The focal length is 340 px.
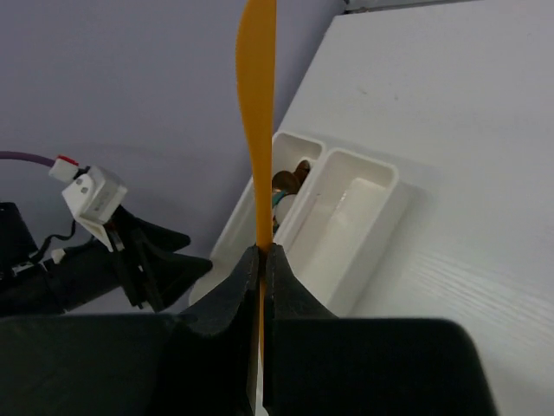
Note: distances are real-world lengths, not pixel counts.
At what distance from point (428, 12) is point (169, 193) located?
435 millimetres

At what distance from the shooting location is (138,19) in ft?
1.348

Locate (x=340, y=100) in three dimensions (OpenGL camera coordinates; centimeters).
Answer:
(9.0, 15.9, -49.4)

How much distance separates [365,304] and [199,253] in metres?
0.311

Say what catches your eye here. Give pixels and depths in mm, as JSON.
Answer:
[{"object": "thin gold utensil", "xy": [257, 113], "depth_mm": 129}]

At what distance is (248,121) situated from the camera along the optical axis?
129mm

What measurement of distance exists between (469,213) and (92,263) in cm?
37.5

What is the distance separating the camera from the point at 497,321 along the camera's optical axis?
290 mm

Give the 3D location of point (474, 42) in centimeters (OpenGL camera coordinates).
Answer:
(22.6, 19.4, -38.9)

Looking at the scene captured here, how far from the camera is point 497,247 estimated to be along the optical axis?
1.012 feet

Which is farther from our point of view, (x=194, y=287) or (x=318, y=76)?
(x=318, y=76)

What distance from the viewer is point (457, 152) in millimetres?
360

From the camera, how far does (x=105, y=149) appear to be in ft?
1.431

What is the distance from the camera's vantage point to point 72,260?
0.332 meters

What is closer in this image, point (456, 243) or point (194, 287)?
point (456, 243)

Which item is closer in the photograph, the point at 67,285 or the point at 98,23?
the point at 67,285

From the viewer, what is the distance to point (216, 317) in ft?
0.248

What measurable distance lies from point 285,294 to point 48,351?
65 millimetres
